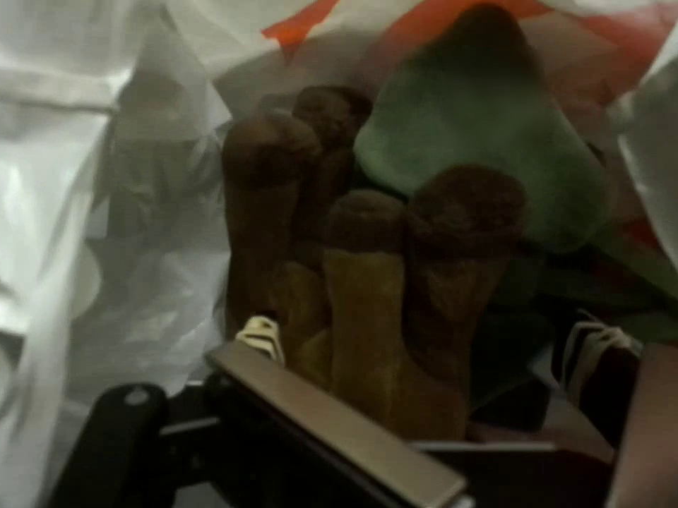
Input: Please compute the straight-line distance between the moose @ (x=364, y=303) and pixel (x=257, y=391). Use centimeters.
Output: around 8 cm
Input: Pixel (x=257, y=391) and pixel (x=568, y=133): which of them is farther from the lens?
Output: pixel (x=568, y=133)
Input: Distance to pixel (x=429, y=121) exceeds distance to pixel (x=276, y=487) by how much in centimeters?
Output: around 8 cm
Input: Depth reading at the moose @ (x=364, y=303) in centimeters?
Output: around 17 cm
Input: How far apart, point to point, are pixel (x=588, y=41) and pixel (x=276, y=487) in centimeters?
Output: around 16 cm
